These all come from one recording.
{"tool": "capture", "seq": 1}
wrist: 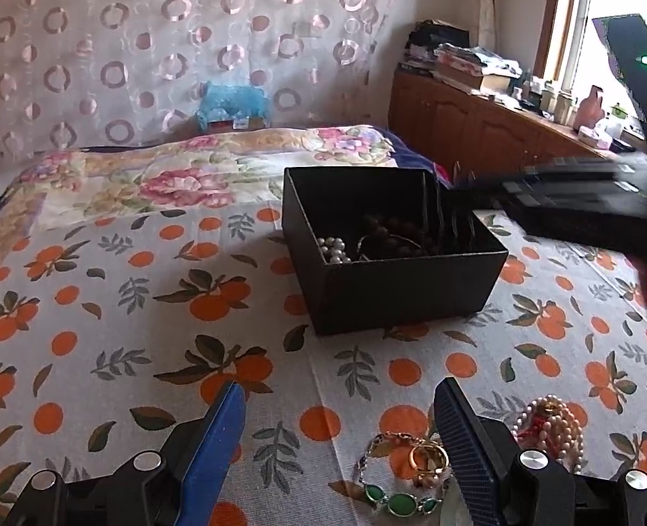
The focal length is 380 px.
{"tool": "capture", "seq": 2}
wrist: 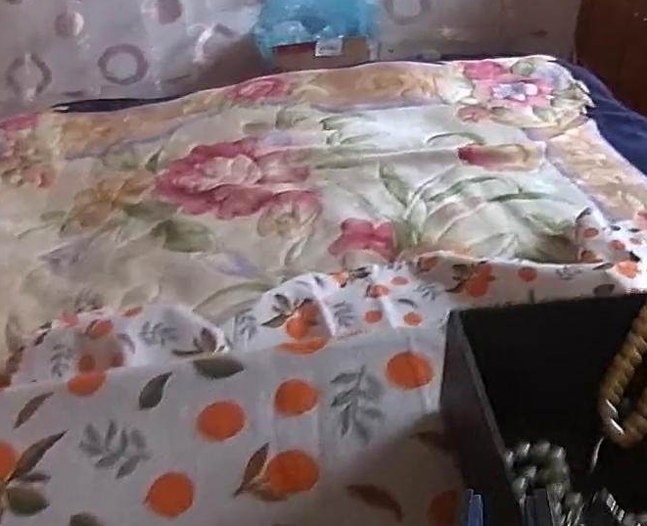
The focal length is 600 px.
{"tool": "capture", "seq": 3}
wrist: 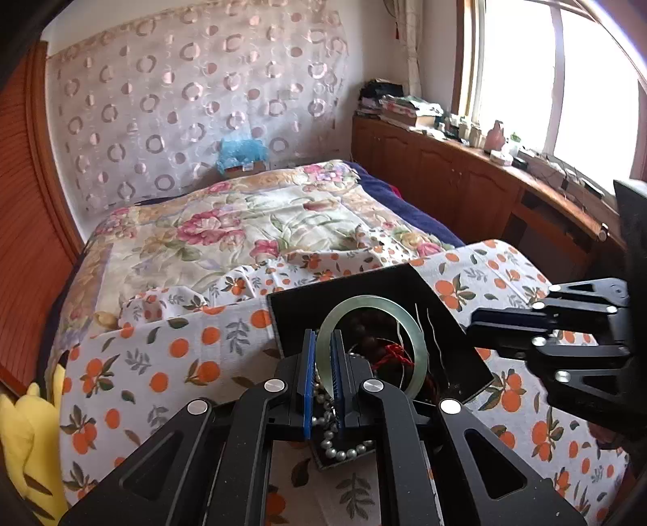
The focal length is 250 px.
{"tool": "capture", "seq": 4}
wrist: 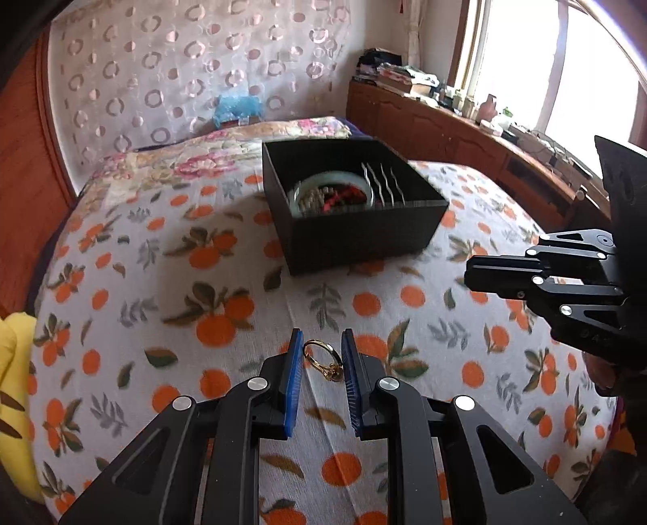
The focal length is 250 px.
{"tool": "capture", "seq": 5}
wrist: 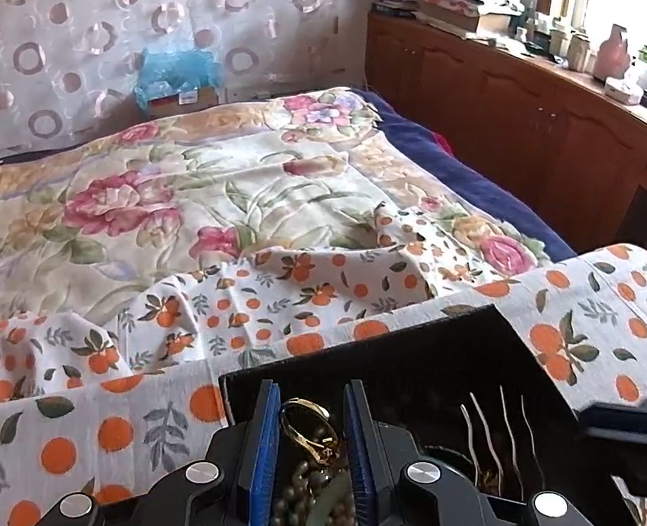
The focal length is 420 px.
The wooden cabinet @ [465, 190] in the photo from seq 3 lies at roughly 118 cm from the camera.
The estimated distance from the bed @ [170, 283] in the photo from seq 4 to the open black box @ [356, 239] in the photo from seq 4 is 14 cm.
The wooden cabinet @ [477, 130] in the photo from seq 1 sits 160 cm from the camera.
